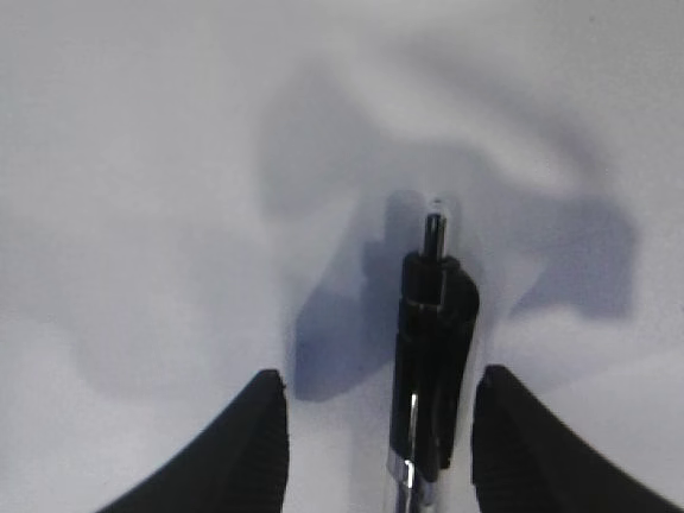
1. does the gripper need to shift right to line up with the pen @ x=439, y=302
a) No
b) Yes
b
